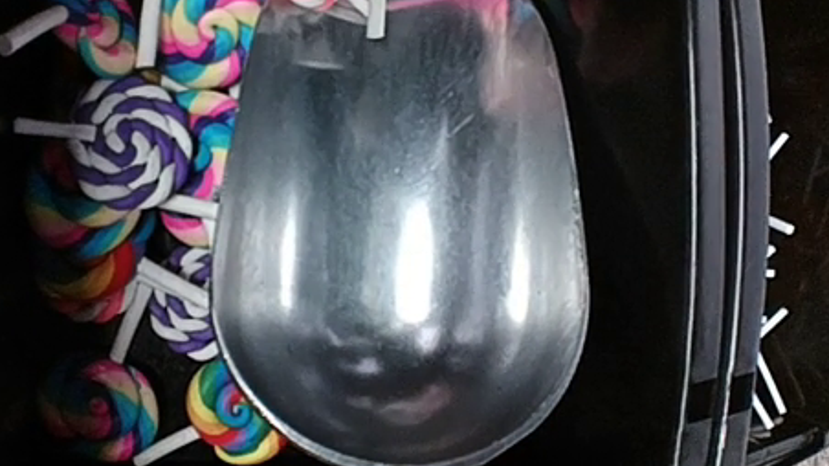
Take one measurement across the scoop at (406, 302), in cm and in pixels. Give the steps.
Physical size ~ 6.2 cm
Endpoints: (218, 329), (586, 278)
Size in the image = sqrt((586 - 218)**2 + (329 - 278)**2) = 372 px
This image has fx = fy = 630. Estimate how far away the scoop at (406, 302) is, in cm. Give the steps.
Depth = focal length * physical size / size in the image = 630 * 6.2 / 372 = 10.5 cm
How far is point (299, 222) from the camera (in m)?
0.104
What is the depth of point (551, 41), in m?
0.119
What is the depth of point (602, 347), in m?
0.105
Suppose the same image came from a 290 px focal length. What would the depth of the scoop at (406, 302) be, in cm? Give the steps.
Depth = focal length * physical size / size in the image = 290 * 6.2 / 372 = 4.8 cm
